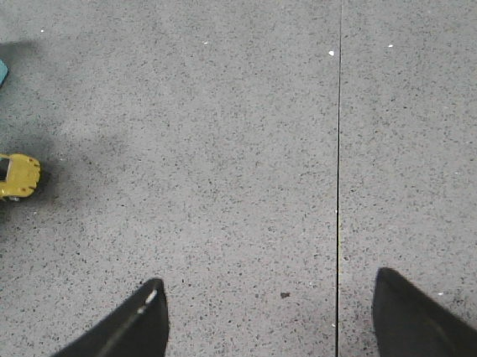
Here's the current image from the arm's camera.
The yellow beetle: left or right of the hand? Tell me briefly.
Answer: The lateral correction needed for the yellow beetle is to the left.
